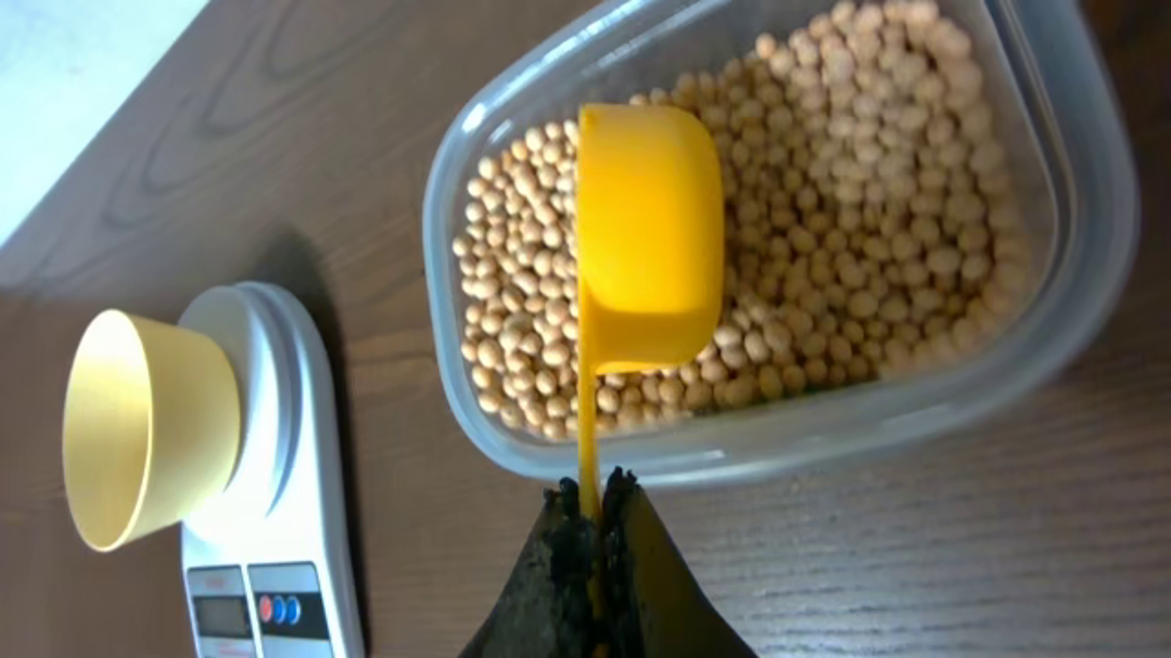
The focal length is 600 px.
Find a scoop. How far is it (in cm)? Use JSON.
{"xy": [648, 163], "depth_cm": 12.1}
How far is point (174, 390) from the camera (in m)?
0.27
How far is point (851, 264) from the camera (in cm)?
14.7
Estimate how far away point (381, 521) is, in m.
0.30
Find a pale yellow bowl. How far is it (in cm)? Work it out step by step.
Position in the image: (152, 401)
Edge pixels: (150, 320), (150, 530)
Span in the image = 530 − 320 = 210 px
True span ≈ 9.9 cm
Distance = focal length × true span ÷ span in the image = 600 × 9.9 ÷ 210 = 28.3 cm
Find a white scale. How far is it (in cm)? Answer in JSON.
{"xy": [266, 547], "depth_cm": 31.3}
